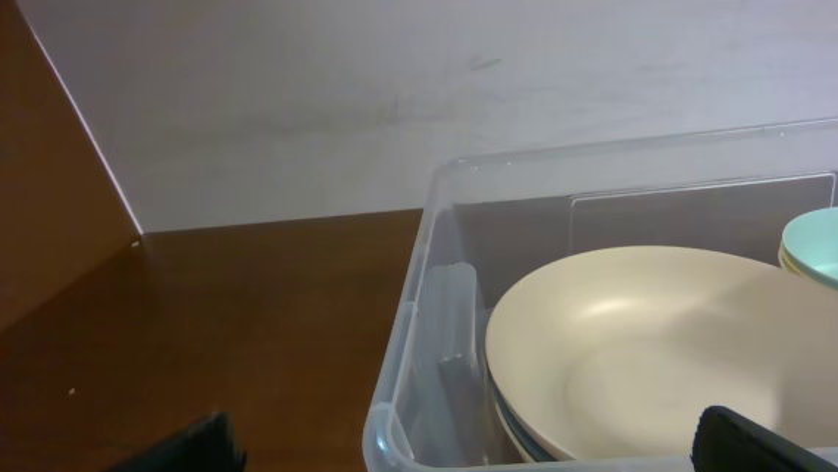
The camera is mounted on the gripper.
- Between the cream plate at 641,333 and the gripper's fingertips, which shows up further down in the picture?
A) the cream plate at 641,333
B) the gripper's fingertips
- B
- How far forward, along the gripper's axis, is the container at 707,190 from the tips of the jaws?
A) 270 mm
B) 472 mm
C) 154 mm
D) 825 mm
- A
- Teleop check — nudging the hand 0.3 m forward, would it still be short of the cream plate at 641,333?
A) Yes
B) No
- B
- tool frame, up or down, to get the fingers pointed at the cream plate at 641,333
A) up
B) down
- B
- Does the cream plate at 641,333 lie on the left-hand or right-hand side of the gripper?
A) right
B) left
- A
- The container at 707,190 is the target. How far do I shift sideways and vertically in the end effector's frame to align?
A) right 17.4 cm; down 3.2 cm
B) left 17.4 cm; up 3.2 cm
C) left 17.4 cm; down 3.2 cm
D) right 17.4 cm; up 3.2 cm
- A
